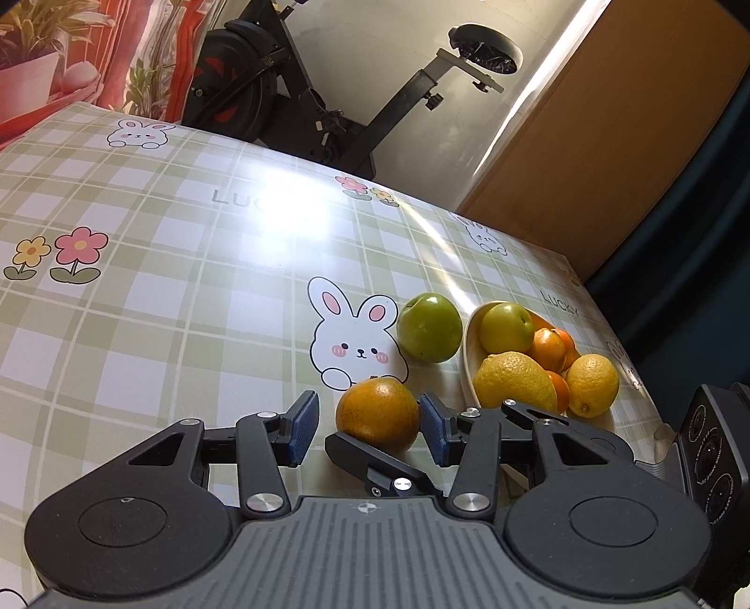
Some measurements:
Q1. If the image were wrongly displayed as its mirror image, which way would one look from the lemon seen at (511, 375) to find the orange seen at (376, 411), left or right?
A1. right

Q2. Cropping steadily from the right border, which object starts losing pixels first: the orange seen at (376, 411) or the lemon?
A2. the lemon

Q3. If both were identical tools, which would look smaller to this wrist camera, the orange seen at (376, 411) or the green apple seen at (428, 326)?
A3. the green apple

